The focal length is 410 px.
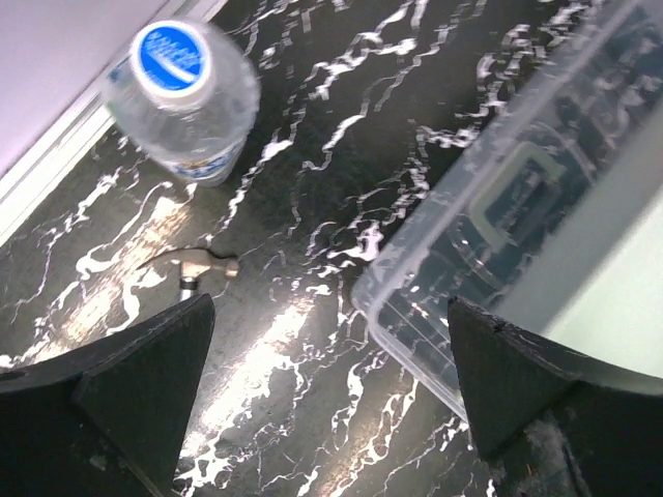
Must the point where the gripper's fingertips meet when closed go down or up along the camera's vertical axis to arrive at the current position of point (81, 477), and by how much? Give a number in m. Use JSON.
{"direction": "down", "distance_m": 0.023}

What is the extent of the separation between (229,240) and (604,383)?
323 mm

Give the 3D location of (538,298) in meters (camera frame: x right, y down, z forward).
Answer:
(0.100, 0.023, 0.195)

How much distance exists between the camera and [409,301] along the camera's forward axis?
40.8 centimetres

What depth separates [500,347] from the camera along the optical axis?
3.99 inches

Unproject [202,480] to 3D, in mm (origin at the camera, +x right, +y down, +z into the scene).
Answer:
(-121, 212, 371)

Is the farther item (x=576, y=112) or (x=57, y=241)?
(x=576, y=112)

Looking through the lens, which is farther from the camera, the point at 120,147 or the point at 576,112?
the point at 576,112

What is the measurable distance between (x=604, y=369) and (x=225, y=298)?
12.62 inches

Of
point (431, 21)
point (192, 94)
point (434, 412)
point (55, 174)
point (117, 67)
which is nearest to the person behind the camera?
point (192, 94)

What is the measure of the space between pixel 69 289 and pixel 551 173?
484 millimetres

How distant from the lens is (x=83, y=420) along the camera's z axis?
0.072 metres

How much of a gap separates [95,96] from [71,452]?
13.07 inches

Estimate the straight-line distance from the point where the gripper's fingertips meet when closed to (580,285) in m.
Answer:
0.116

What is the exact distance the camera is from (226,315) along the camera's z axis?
365 millimetres

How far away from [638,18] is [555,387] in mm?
560

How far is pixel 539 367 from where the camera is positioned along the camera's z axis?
0.083m

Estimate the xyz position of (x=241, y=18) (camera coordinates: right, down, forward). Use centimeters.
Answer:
(-7.9, -20.4, 34.8)

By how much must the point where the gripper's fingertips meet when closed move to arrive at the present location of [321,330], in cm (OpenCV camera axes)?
(-0.9, 5.6, 23.8)

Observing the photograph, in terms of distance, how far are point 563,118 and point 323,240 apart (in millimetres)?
298

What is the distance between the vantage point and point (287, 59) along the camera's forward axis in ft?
1.181

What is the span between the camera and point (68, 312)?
332mm

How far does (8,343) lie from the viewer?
12.74 inches

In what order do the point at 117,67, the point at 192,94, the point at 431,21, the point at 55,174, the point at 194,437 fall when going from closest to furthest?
the point at 192,94 < the point at 117,67 < the point at 55,174 < the point at 194,437 < the point at 431,21

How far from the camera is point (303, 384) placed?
38.8 centimetres

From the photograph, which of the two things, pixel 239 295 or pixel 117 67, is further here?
pixel 239 295

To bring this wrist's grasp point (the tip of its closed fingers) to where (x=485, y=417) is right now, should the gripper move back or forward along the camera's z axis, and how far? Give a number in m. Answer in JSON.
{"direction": "back", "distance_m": 0.037}
